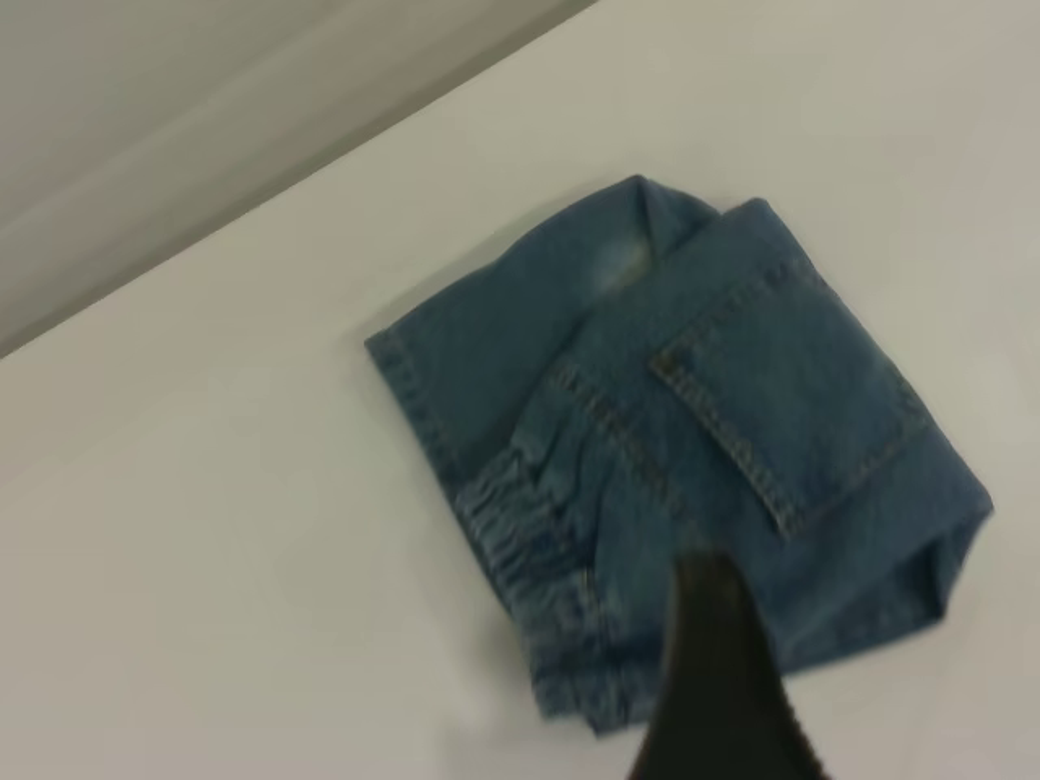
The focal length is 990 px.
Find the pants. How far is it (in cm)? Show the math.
Pixel: (699, 423)
Endpoints: (573, 204), (797, 672)
Span in pixels = √((797 − 573)² + (672 − 204)²) = 519 px
Real span ≈ 28.4 cm
Distance = focal length × real span / span in pixels = 990 × 28.4 / 519 = 54.2 cm
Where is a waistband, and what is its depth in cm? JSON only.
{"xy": [537, 553], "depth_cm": 49.4}
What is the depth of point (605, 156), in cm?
61.7
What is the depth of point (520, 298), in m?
0.567
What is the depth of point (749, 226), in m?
0.559
